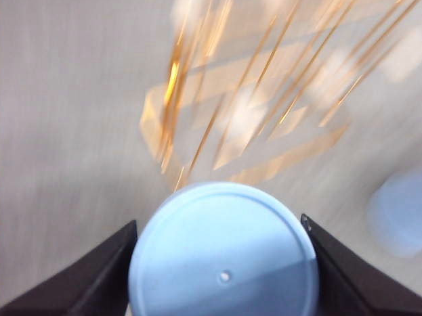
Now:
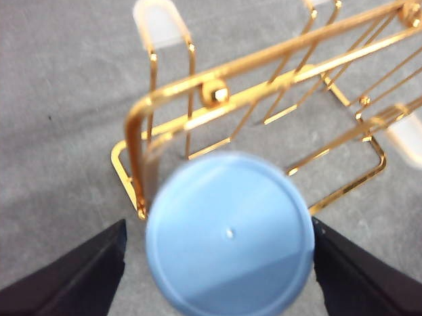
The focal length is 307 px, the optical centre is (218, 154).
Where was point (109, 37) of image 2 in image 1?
[137, 48]
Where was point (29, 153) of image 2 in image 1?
[81, 122]
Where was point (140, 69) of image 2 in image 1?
[158, 71]
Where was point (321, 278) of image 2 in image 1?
on the gripper
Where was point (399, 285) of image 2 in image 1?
on the gripper
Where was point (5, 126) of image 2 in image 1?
[65, 103]
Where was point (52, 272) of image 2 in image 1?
on the gripper
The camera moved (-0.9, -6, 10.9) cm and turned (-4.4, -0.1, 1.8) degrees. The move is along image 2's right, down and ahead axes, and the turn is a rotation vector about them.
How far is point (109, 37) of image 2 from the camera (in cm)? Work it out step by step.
Same point in image 1: (137, 48)
Lens distortion: small
Without the rotation = (137, 48) rotated by (4.4, 0.1, -1.8) degrees = (131, 24)
Parallax in x = 131 - 109 = 22 px
Pixels from centre = 131 - 218 = -87 px
Depth = (focal length × move right - pixels from centre × move ahead) / parallax = (307 × (-0.9) - (-87) × 10.9) / 22 = (-276.3 - (-948.3)) / 22 = 672 / 22 = 30.5 cm
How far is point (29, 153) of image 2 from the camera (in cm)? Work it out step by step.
Same point in image 1: (81, 122)
Lens distortion: small
Without the rotation = (81, 122) rotated by (4.4, 0.1, -1.8) degrees = (79, 102)
Parallax in y = 102 - 153 = -51 px
Pixels from centre = 102 - 154 = -52 px
Depth = (focal length × move down - pixels from centre × move ahead) / parallax = (307 × (-6) - (-52) × 10.9) / (-51) = (-1842 - (-566.8)) / (-51) = -1275.2 / (-51) = 25.0 cm
